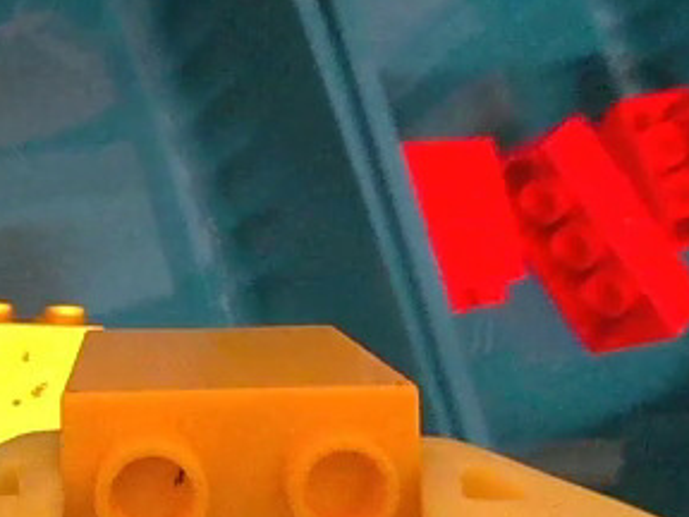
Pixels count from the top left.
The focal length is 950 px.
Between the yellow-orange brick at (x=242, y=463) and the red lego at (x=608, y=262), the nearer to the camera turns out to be the yellow-orange brick.
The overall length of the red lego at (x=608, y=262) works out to 65 millimetres.
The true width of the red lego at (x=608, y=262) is 37 millimetres.
